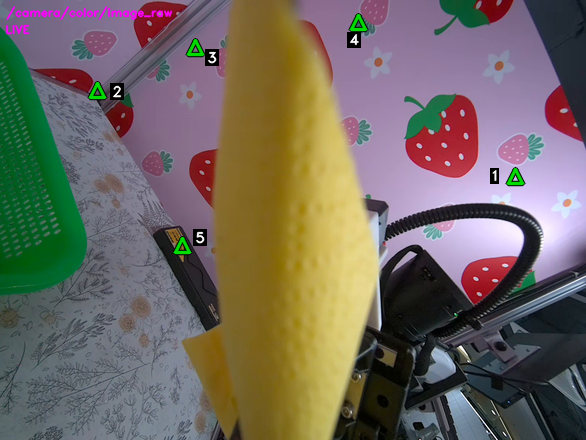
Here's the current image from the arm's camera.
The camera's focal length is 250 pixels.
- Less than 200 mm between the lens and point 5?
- No.
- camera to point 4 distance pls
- 599 mm.
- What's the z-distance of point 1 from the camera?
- 629 mm.
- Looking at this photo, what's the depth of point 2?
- 626 mm.
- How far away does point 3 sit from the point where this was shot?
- 632 mm.
